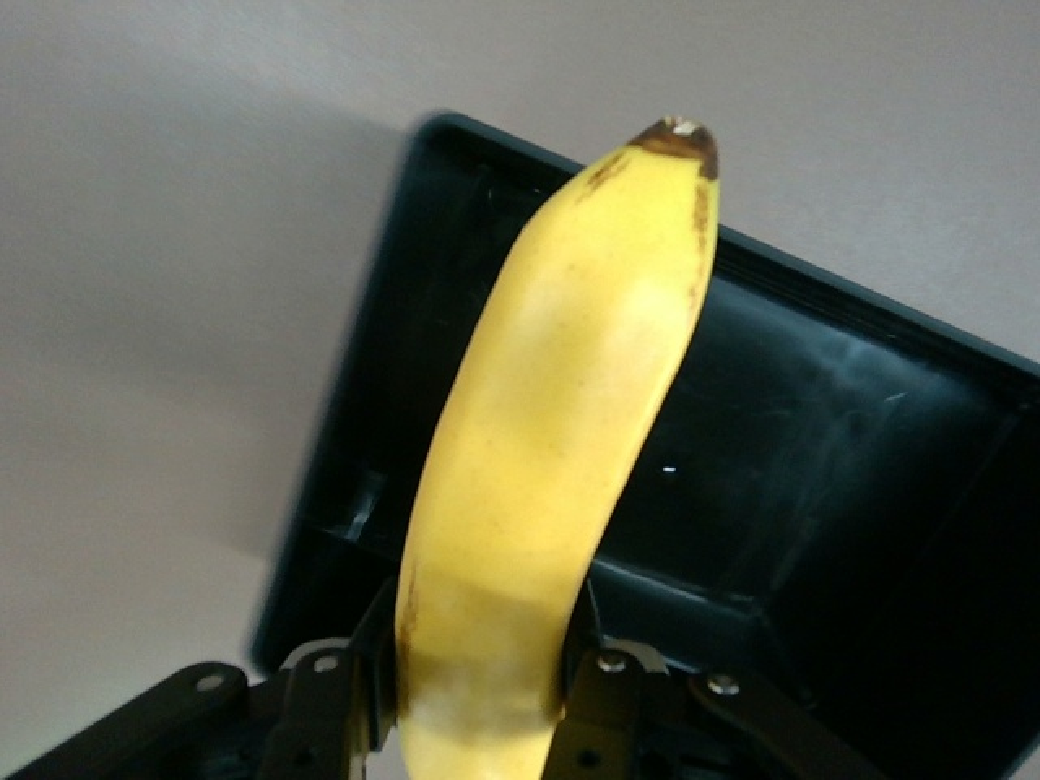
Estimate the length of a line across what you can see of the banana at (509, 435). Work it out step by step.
True size ≈ 3.7 cm
Edge pixels: (442, 413), (628, 476)
Size in pixels = √((628 − 442)² + (476 − 413)²) = 196 px
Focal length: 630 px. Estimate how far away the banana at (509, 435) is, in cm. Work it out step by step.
Distance = focal length × true size / size in pixels = 630 × 3.7 / 196 = 11.9 cm
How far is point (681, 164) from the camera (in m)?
0.105
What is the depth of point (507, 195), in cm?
29.8
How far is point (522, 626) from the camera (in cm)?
12.2
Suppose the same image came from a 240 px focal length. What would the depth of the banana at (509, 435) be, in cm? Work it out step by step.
Distance = focal length × true size / size in pixels = 240 × 3.7 / 196 = 4.5 cm
